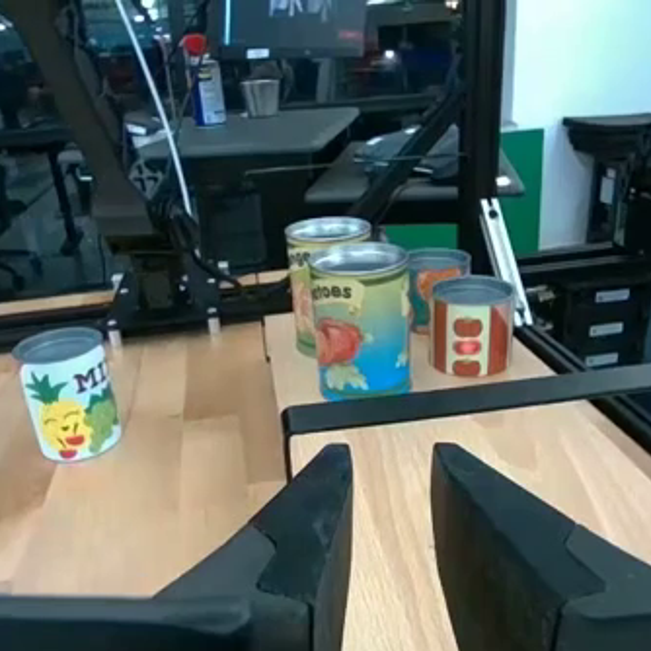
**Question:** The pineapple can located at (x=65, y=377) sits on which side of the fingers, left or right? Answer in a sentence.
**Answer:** To bring the tool in line with the pineapple can located at (x=65, y=377), nudge it left.

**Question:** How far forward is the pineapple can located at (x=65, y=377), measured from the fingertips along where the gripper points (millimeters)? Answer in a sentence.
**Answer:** The forward distance from the fingertips along the approach axis to the pineapple can located at (x=65, y=377) is 324 millimeters.

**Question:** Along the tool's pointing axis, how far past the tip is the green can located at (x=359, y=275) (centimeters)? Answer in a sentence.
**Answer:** For the fingertips to be even with the green can located at (x=359, y=275), the arm must advance 29.7 centimeters.

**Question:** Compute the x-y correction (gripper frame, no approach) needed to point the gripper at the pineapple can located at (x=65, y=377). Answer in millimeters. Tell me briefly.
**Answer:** It's 202 millimeters to the left and 113 millimeters down.

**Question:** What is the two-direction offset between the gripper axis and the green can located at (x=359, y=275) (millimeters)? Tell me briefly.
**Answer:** Go 8 millimeters to the right and 33 millimeters down.

